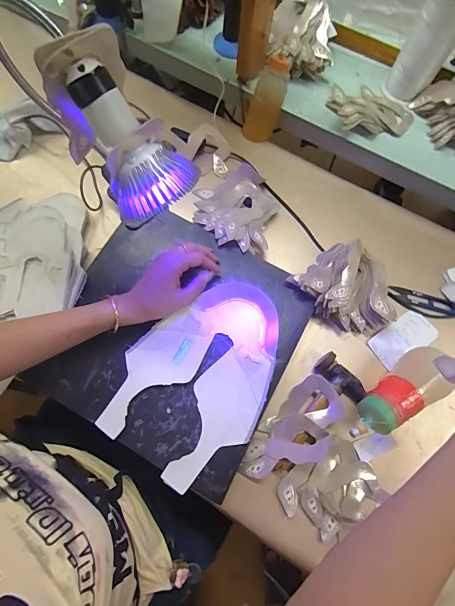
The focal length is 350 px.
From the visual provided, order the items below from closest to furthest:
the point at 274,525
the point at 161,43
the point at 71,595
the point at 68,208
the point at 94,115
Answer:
the point at 71,595 < the point at 94,115 < the point at 274,525 < the point at 68,208 < the point at 161,43

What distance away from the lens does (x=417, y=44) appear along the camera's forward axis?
554 mm

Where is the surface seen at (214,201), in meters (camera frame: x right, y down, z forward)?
(-0.022, -0.163, 0.564)

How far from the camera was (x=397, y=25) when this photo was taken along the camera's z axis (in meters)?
0.619

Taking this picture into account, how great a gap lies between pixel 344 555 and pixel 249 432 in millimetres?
157

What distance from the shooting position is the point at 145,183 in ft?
1.020

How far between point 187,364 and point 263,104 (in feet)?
1.436

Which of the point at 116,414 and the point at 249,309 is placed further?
the point at 249,309

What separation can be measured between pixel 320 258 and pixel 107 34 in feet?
1.169

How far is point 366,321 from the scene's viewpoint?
486mm

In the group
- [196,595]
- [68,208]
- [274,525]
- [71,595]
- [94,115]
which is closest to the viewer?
[71,595]

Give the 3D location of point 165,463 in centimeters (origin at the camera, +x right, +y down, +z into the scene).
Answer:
(-7.4, 19.2, 40.2)

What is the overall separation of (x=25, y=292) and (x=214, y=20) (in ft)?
1.955

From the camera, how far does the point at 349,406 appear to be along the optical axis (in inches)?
18.11

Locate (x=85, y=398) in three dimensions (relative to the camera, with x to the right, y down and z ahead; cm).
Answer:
(-18.0, 12.2, 42.5)

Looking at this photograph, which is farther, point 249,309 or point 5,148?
point 5,148

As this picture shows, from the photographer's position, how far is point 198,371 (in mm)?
442

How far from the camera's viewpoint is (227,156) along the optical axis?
0.591m

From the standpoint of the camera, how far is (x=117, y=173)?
0.311 metres

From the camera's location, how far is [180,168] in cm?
32.1

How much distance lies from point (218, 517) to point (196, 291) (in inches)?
15.12

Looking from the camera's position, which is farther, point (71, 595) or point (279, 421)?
point (279, 421)

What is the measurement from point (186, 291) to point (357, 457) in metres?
0.301
